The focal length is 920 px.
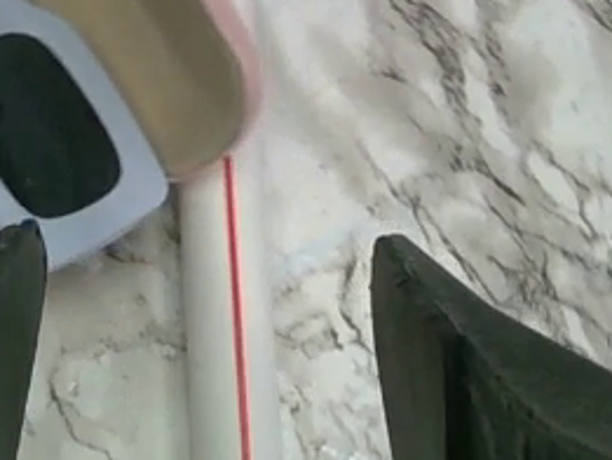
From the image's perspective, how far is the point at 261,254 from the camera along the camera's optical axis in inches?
10.27

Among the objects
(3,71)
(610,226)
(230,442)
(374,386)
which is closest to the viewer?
(3,71)

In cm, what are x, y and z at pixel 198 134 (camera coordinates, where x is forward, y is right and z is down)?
(24.1, -2.9, -2.5)

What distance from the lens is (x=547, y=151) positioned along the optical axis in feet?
1.01

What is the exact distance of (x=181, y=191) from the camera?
260 mm

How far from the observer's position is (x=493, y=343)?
9.9 cm

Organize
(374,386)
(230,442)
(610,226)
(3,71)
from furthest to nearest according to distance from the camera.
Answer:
(610,226) → (374,386) → (230,442) → (3,71)

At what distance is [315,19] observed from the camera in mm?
291

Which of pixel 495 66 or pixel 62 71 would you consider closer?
pixel 62 71

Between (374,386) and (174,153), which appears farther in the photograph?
(374,386)

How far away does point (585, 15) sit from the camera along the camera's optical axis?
0.31m

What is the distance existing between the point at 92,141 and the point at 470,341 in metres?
0.16

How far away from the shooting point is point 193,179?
25.6 centimetres

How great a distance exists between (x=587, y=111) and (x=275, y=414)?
0.477 feet

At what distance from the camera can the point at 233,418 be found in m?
0.25

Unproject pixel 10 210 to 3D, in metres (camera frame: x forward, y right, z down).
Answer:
(0.226, -0.074, -0.005)

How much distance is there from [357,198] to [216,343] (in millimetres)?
69

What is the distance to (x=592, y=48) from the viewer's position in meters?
0.31

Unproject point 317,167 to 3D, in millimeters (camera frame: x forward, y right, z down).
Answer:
(289, 3, -20)

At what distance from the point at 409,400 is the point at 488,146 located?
195mm

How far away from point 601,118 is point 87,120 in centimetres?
17.3

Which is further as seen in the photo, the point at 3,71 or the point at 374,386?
the point at 374,386
